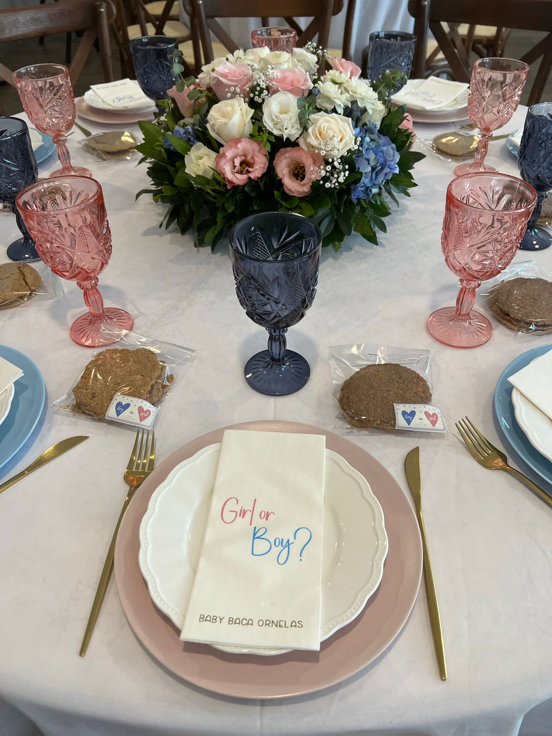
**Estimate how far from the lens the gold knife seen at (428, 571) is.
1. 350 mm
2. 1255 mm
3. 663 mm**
3

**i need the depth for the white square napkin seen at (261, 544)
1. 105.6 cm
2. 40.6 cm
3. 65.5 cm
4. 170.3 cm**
3

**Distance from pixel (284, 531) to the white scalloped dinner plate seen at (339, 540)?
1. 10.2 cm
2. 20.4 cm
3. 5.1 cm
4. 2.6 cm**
3

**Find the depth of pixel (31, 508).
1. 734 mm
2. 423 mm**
1

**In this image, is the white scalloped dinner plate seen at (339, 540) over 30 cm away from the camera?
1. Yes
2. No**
1

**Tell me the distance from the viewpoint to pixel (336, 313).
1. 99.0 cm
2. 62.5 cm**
1

